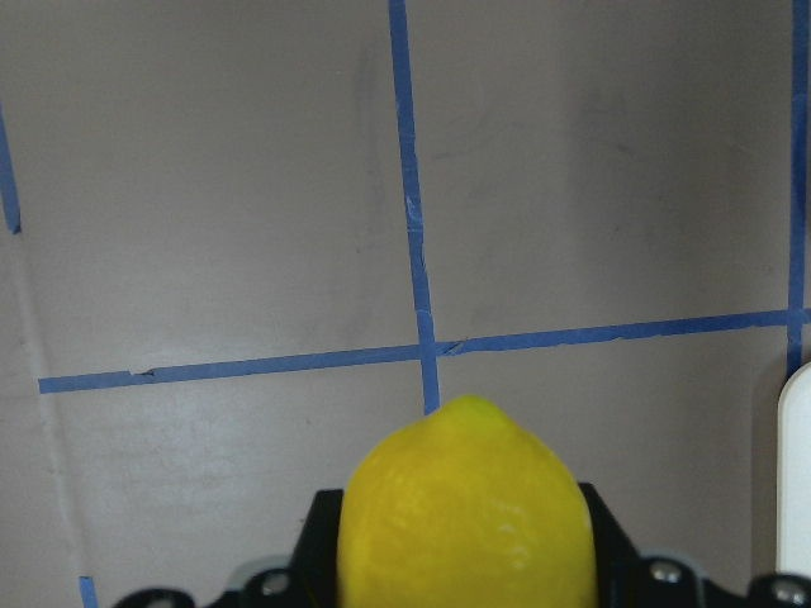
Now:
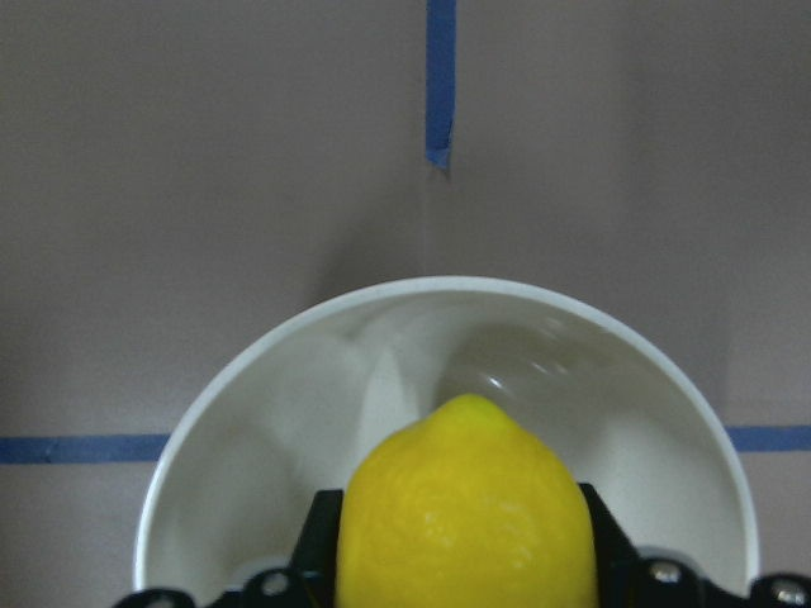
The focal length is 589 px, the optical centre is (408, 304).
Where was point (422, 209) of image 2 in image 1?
[11, 256]
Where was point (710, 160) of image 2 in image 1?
[167, 214]
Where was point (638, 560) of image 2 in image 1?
on the gripper
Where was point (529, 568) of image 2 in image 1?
moved
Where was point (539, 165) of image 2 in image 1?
[71, 226]
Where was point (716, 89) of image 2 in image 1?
[163, 174]
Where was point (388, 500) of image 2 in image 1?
moved
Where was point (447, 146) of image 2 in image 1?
[18, 220]
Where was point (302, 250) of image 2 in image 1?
out of view
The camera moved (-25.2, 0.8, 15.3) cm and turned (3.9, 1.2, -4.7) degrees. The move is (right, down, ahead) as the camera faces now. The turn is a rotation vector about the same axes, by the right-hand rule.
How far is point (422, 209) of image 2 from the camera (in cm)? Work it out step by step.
Match in image 1: (11, 256)
Lens distortion: small
Without the rotation = (11, 256) rotated by (-3.9, -1.2, 4.7) degrees = (-1, 263)
Shift in x = -1 - 422 = -423 px
Pixels from centre = -1 - 408 = -409 px
Depth = (focal length * move right - pixels from centre * move ahead) / shift = (589 * (-25.2) - (-409) * 15.3) / (-423) = (-14842.8 - (-6257.7)) / (-423) = -8585.1 / (-423) = 20.3 cm
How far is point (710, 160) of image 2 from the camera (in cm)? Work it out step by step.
Match in image 1: (167, 214)
Lens distortion: small
Without the rotation = (167, 214) rotated by (-3.9, -1.2, 4.7) degrees = (161, 234)
Shift in x = 161 - 710 = -549 px
Pixels from centre = 161 - 408 = -247 px
Depth = (focal length * move right - pixels from centre * move ahead) / shift = (589 * (-25.2) - (-247) * 15.3) / (-549) = (-14842.8 - (-3779.1)) / (-549) = -11063.7 / (-549) = 20.2 cm
